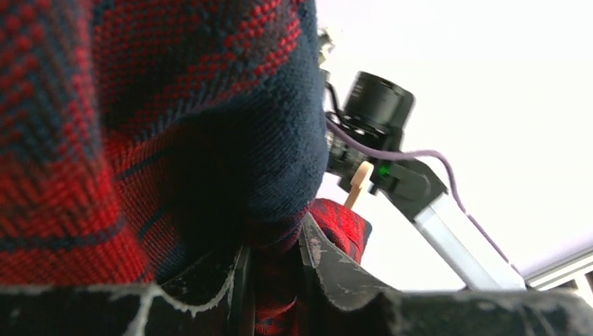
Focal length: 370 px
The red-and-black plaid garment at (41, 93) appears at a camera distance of 0.05 meters.
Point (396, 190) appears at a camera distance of 0.42 meters.
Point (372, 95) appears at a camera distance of 0.41 meters.
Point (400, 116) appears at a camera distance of 0.42 meters.
